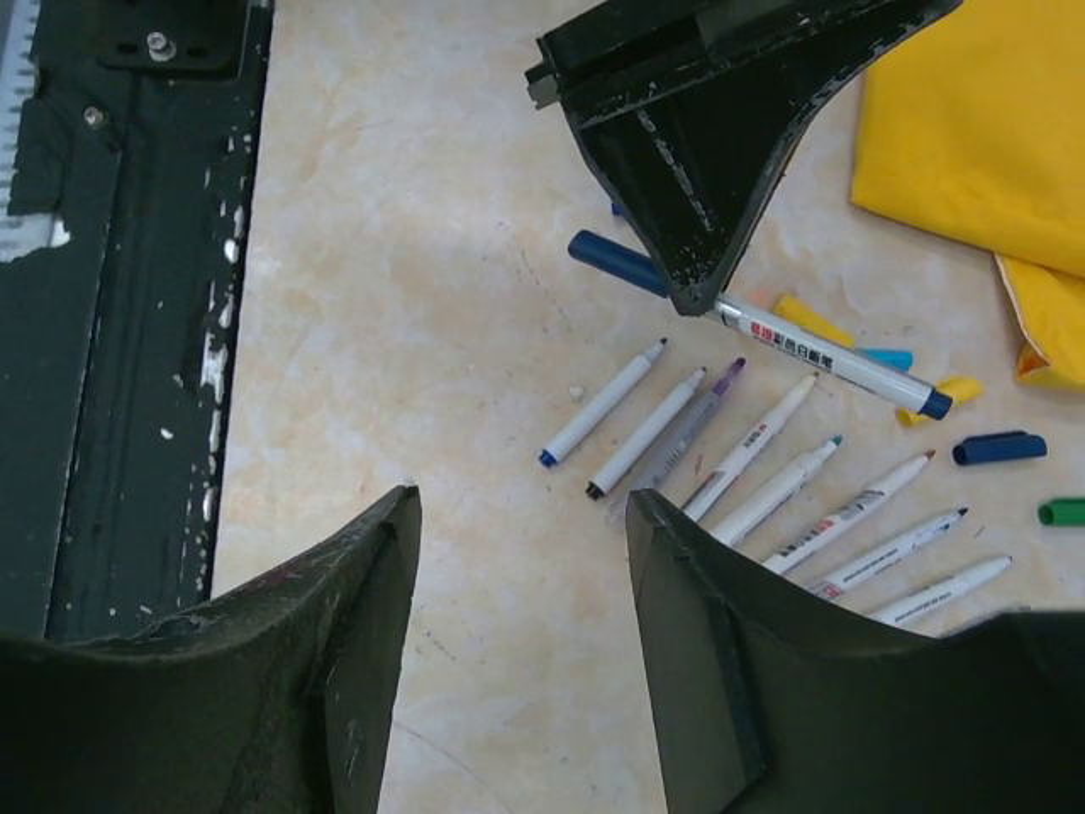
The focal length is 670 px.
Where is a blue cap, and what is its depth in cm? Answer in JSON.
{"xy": [1014, 445], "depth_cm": 32.0}
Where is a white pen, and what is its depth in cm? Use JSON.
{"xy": [616, 467], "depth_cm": 30.9}
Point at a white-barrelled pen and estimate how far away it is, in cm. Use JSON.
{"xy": [951, 585], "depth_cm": 30.5}
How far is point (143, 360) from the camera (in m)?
0.31
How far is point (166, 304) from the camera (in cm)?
32.0
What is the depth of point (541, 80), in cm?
17.2
